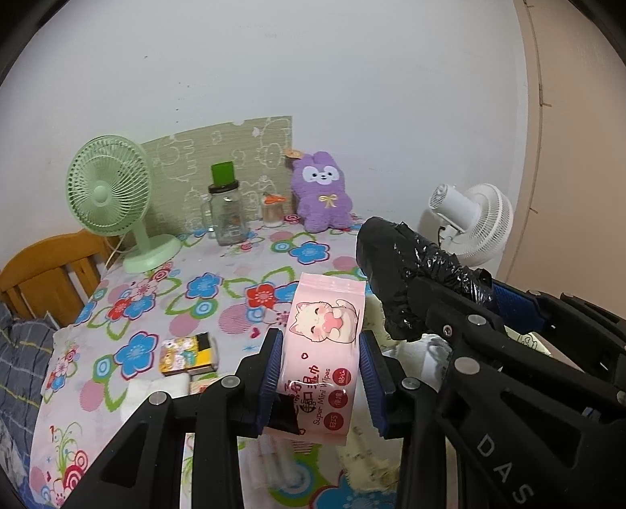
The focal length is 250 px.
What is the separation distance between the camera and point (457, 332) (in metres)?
0.073

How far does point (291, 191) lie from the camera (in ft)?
2.228

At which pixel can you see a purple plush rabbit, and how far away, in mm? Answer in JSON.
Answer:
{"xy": [322, 197], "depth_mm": 569}

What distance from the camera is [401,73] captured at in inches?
22.22

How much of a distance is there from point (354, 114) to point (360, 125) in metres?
0.035

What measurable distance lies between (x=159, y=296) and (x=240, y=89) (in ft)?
1.705

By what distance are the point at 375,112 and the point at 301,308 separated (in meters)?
0.686

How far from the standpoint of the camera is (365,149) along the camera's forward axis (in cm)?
66.8

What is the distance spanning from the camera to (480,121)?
2.242 ft

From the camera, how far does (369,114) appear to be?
0.619 m

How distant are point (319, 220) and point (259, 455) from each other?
486 mm

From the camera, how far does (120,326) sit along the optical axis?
321 millimetres

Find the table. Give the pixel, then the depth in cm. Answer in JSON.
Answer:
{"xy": [219, 296], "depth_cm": 39.0}

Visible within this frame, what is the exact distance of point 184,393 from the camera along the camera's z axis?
0.214 meters

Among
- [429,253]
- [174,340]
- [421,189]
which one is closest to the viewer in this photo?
[429,253]

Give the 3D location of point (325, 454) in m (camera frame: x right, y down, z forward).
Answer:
(0.011, 0.184, 0.174)

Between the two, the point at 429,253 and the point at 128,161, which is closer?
the point at 429,253

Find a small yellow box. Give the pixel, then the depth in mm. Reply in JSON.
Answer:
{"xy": [189, 352], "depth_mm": 256}

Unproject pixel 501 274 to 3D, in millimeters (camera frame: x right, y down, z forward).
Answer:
(985, 86, 1022)

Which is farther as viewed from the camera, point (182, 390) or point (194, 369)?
point (194, 369)
